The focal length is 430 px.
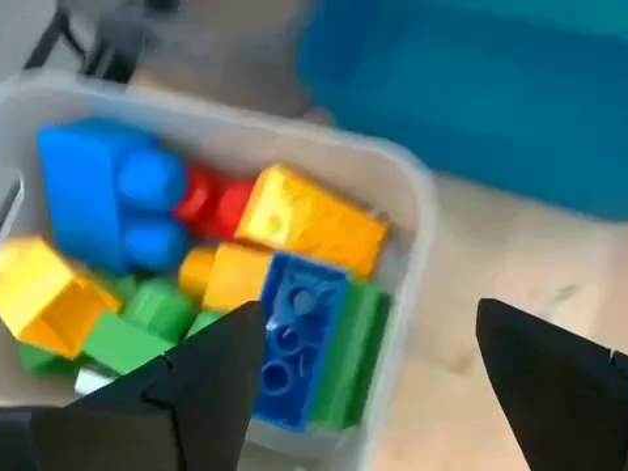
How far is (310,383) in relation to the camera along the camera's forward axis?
0.16m

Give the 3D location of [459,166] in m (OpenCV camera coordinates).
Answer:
(0.074, -0.035, 0.211)

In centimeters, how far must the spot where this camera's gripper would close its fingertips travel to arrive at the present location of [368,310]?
5.4

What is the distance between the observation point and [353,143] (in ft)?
0.51

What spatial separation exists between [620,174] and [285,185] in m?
0.13

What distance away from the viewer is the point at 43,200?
214mm

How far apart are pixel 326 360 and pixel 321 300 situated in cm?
2.3

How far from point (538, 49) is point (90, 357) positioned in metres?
0.28

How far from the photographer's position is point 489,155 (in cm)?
18.8

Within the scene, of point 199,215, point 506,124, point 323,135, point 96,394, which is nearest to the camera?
point 96,394

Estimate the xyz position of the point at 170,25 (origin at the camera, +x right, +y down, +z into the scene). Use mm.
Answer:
(-92, -135, 276)

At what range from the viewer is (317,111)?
0.820 ft

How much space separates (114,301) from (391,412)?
0.14 metres

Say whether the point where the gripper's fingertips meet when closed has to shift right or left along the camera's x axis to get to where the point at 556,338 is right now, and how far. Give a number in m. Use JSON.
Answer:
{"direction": "right", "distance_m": 0.032}

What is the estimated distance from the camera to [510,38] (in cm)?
24.1

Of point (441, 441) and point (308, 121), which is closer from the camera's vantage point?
point (441, 441)

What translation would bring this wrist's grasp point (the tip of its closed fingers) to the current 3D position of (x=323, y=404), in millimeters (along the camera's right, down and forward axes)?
(-10, 43, 47)

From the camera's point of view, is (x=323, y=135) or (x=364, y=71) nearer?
(x=323, y=135)

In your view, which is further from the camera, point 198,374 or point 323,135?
point 323,135

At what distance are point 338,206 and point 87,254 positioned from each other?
0.12 m

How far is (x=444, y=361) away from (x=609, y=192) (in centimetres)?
10.6

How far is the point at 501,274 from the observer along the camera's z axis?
211 mm

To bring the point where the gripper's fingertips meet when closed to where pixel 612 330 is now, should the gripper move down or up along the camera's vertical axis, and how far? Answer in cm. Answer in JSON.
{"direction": "down", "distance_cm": 2.5}

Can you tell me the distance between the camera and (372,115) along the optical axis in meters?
0.19

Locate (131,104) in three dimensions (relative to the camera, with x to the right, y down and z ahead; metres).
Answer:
(-0.078, -0.056, 0.184)

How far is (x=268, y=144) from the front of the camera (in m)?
0.17

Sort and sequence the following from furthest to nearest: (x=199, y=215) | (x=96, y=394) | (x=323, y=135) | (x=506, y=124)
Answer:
1. (x=506, y=124)
2. (x=199, y=215)
3. (x=323, y=135)
4. (x=96, y=394)
